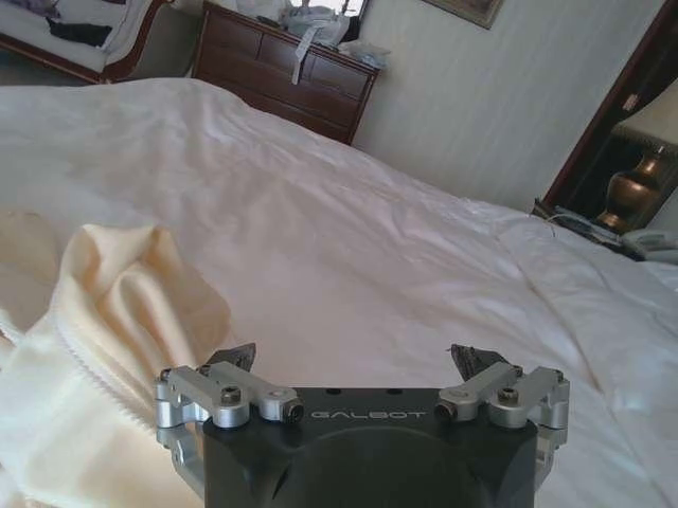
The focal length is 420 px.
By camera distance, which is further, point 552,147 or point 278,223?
point 552,147

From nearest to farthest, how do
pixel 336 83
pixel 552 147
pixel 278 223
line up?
1. pixel 278 223
2. pixel 336 83
3. pixel 552 147

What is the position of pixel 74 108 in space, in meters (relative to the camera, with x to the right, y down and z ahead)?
(-0.471, -0.271, 0.746)

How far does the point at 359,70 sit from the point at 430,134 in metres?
0.861

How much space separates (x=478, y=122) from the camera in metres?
3.125

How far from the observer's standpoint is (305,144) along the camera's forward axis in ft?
3.905

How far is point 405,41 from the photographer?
2.962 m

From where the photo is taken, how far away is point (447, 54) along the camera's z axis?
9.730ft

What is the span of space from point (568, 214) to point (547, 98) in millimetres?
1504

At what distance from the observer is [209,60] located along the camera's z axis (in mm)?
2700

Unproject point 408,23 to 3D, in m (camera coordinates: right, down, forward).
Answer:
(0.526, -1.655, 2.916)

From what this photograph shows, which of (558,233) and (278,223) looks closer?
(278,223)

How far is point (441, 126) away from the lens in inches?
124.72

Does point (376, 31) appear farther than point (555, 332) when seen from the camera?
Yes

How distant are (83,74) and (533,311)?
2945 mm

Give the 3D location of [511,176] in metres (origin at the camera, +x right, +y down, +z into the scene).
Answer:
(1.394, -0.638, 3.253)

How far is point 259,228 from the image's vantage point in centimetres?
58.7

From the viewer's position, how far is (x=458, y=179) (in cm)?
331.1

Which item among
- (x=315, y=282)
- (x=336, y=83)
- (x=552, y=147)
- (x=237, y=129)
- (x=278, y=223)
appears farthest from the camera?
(x=552, y=147)

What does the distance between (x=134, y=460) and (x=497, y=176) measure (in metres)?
3.449

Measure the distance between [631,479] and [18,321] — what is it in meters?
0.546

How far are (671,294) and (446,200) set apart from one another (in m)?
0.611

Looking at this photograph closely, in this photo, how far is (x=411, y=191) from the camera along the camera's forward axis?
1203mm
